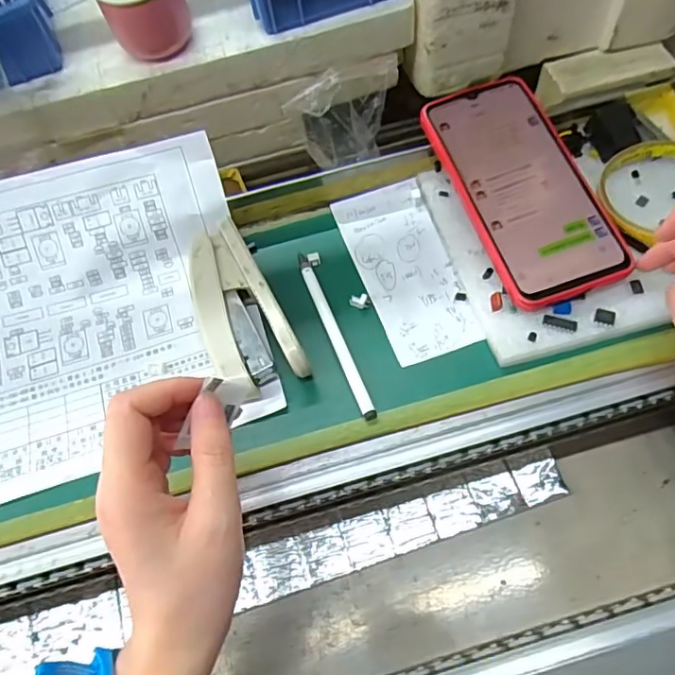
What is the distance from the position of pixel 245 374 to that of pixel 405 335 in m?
0.10

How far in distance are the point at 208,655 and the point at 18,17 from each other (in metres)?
0.44

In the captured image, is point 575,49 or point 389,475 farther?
point 575,49

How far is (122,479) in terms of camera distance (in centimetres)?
22.2

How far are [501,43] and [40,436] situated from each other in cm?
46.5

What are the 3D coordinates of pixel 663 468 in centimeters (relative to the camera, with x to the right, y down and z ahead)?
(24.0, 9.6, 41.2)

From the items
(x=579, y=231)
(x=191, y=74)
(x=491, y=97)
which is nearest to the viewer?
(x=579, y=231)

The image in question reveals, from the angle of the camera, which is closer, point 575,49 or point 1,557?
point 1,557

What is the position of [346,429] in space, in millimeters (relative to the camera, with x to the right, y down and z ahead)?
(5, 52, 318)

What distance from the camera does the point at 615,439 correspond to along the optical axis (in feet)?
1.34

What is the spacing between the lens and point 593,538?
389mm

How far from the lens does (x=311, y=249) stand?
386 mm

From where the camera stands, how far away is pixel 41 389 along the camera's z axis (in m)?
0.35

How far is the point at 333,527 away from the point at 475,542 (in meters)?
0.10

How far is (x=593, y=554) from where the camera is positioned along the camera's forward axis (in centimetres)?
38.4

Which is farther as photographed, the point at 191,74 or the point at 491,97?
the point at 191,74

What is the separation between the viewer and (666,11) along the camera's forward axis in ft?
1.61

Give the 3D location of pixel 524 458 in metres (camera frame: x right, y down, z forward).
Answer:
(0.138, 0.089, 0.412)

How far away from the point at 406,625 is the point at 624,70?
51.0cm

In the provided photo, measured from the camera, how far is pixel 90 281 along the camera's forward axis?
37.5cm

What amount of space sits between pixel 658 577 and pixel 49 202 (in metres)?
0.47

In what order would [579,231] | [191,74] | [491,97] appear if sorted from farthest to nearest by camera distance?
[191,74] > [491,97] > [579,231]

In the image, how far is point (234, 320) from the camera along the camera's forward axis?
0.34 meters
